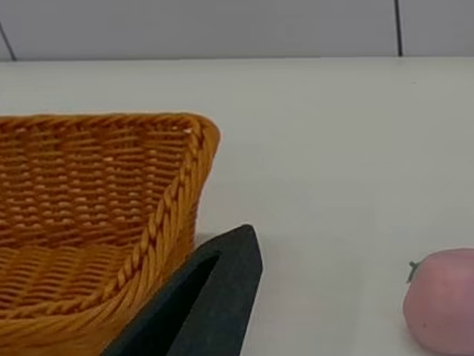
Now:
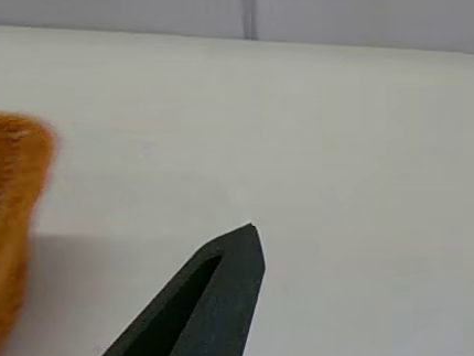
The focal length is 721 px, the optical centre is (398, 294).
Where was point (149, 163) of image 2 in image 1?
[308, 167]
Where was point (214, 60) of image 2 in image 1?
[368, 77]
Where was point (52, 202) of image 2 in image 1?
[217, 204]
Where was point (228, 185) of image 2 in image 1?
[385, 185]
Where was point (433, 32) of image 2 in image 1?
out of view
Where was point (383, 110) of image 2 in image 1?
out of view
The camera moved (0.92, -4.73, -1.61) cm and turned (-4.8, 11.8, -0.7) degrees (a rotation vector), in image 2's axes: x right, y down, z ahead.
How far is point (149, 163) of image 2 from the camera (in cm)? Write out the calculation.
Same point in image 1: (308, 167)
Lens distortion: too large to triangulate
Estimated depth ≈ 55.1 cm
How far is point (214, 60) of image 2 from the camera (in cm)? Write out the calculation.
Same point in image 1: (368, 77)
Lens distortion: too large to triangulate
Estimated depth ≈ 67.5 cm
